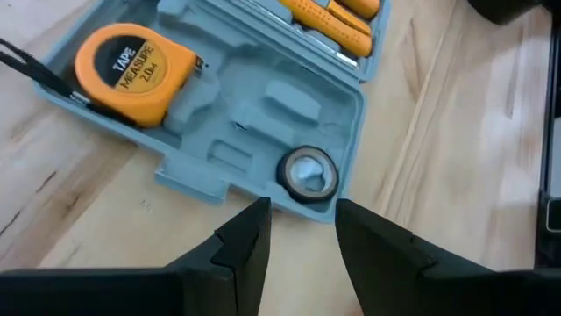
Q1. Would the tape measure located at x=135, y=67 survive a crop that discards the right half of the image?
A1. Yes

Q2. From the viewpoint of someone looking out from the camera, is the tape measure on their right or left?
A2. Left

